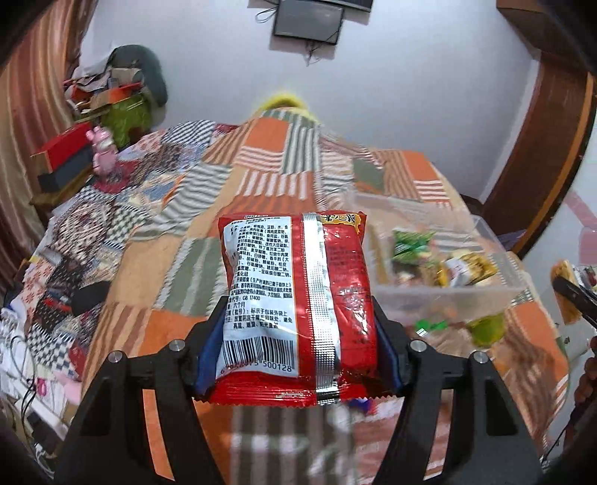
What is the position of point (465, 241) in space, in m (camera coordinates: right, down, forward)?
(0.296, 0.001, 0.332)

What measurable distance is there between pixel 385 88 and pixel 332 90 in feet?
1.263

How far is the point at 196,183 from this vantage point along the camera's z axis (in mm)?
451

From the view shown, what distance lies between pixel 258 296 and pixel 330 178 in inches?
18.92

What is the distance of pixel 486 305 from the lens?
20.6 cm

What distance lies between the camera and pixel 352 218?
112mm

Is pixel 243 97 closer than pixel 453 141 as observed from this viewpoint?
Yes

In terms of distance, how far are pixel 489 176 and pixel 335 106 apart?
177.7 cm

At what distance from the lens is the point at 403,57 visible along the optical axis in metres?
1.058

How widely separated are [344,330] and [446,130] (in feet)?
6.669

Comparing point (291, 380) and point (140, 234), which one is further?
point (140, 234)

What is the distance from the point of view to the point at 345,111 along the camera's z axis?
139.1 cm

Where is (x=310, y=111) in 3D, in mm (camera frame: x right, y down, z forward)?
(78, -888, 1389)

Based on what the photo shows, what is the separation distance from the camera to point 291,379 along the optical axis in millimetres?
77

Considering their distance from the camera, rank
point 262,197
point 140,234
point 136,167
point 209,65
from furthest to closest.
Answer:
point 209,65 > point 136,167 > point 262,197 > point 140,234

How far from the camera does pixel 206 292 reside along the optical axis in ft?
0.804

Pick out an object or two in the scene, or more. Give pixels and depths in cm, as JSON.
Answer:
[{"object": "green packet", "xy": [410, 243], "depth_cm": 26.5}]

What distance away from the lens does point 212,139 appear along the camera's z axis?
84.1 centimetres
